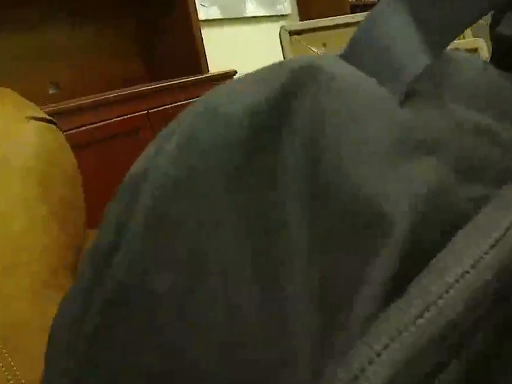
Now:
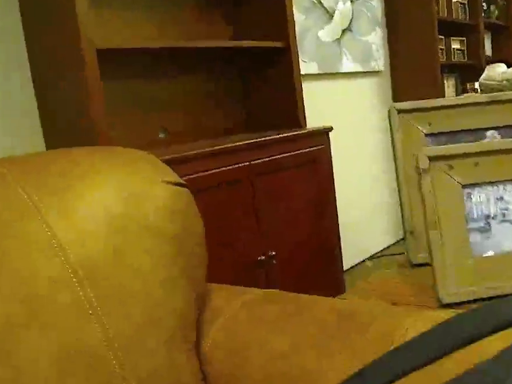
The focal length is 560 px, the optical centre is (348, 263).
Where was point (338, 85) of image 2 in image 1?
[242, 30]
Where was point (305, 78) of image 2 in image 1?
[206, 23]
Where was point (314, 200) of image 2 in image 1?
hidden
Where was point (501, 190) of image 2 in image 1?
hidden
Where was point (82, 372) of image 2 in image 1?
out of view
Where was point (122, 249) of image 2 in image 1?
out of view
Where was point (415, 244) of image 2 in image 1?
hidden
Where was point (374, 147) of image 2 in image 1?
hidden
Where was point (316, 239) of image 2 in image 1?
hidden
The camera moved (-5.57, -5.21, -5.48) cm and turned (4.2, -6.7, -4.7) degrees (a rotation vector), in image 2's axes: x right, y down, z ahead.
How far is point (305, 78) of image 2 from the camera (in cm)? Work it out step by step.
Same point in image 1: (206, 23)
Lens distortion: too large to triangulate
Estimated depth ~ 263.9 cm
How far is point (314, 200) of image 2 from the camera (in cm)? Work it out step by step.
Same point in image 1: hidden, so can't triangulate
Estimated depth ~ 208.5 cm
